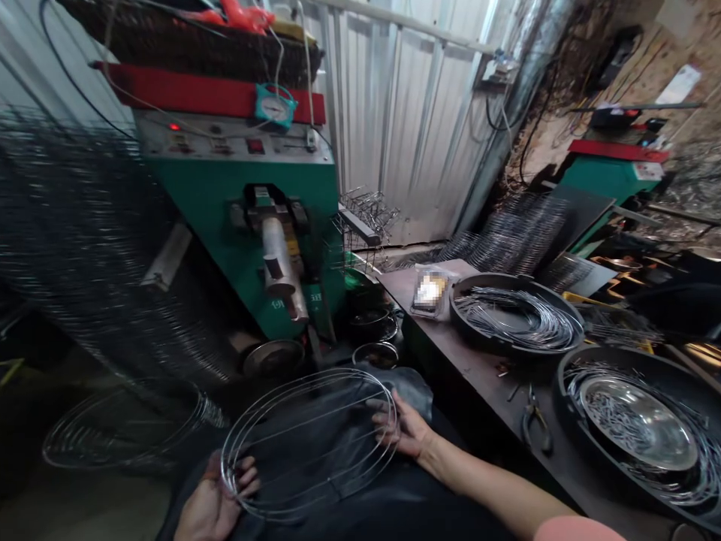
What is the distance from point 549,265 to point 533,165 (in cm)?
119.6

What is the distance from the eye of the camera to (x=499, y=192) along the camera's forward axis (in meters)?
1.919

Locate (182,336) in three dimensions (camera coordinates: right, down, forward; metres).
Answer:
(-0.515, 0.260, 0.819)

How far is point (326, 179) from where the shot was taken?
629 millimetres

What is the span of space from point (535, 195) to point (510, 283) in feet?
3.508

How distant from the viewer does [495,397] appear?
50.1cm

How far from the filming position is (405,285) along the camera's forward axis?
2.694ft

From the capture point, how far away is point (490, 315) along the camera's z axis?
26.24 inches

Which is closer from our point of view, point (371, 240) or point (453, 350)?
point (371, 240)

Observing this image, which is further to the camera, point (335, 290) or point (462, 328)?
point (335, 290)

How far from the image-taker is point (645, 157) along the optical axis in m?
0.966

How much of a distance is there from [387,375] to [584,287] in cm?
165.8

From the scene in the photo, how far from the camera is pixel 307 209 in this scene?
2.168 feet

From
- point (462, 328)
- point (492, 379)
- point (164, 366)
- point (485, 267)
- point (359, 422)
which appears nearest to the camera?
point (359, 422)

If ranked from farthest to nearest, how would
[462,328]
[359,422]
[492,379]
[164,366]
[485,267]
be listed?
[485,267] → [164,366] → [462,328] → [492,379] → [359,422]

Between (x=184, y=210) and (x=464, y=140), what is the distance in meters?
1.359

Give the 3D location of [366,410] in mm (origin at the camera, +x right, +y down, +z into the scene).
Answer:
(13, 357, 457)

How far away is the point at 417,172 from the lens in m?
1.322

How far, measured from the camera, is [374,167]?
122.7 cm

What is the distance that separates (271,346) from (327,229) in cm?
79.7

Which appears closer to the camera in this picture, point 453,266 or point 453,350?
point 453,350

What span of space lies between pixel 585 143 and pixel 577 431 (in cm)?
167.4

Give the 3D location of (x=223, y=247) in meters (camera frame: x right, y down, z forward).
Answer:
(-0.345, -0.080, 0.704)
